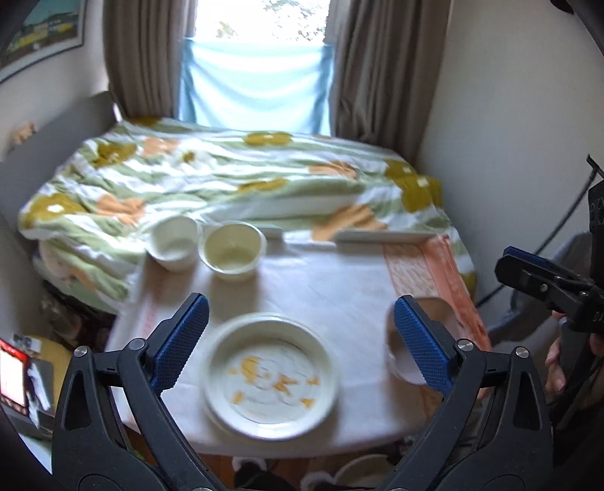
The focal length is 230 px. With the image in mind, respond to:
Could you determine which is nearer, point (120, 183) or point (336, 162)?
point (120, 183)

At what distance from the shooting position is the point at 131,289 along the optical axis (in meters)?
0.305

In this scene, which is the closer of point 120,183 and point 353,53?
point 120,183

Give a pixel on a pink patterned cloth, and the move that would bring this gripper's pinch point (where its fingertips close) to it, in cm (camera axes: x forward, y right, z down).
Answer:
(430, 272), offset (33.3, 29.1, 6.0)

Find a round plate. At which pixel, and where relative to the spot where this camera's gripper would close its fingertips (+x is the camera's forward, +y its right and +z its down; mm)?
[270,374], offset (143, -43, 163)

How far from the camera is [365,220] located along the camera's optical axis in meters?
0.822

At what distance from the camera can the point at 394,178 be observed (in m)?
1.057

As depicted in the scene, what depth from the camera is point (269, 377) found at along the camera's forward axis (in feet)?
0.887

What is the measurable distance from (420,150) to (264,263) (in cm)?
135.1

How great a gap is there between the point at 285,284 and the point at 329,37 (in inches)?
57.17

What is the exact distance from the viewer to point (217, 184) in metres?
0.878

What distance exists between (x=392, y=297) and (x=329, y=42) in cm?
145.6

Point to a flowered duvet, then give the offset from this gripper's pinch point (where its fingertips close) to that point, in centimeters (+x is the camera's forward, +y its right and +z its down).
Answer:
(211,177), offset (77.8, -37.7, -25.7)

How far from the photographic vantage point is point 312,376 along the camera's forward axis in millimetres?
277

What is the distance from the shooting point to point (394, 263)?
18.60 inches

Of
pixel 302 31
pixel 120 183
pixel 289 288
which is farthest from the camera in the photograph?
pixel 302 31

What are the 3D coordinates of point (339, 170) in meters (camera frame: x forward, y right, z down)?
(1.039, 0.170, -0.274)

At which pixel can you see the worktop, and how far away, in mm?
(324, 286), 416 mm

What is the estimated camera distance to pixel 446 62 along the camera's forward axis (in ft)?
2.935

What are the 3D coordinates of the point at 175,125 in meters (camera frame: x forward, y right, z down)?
(1.217, -0.804, -0.665)

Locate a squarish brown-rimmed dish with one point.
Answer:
[433,313]

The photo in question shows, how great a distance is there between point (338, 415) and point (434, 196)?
880 millimetres
